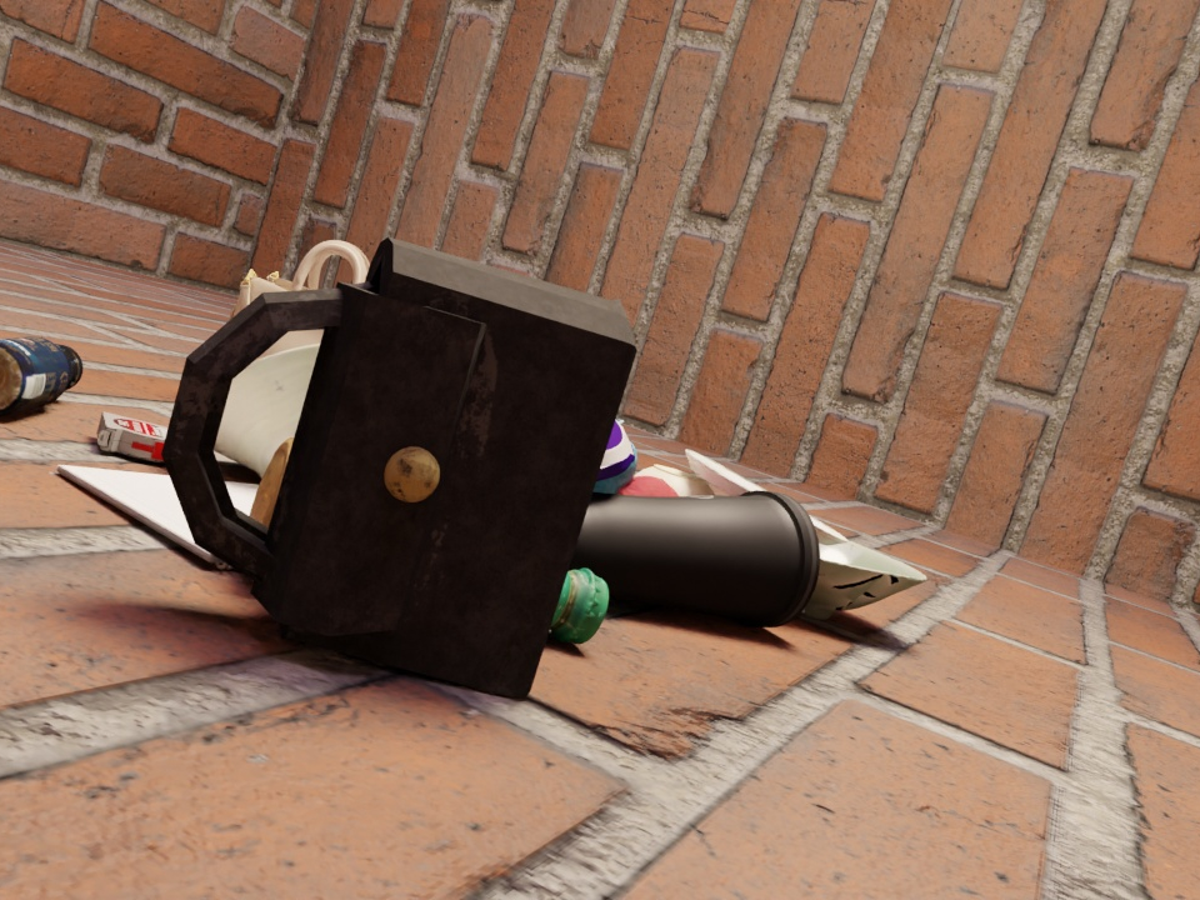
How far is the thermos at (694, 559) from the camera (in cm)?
84.5
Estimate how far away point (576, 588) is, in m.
0.619
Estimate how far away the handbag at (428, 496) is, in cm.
54.4
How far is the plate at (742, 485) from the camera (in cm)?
99.0
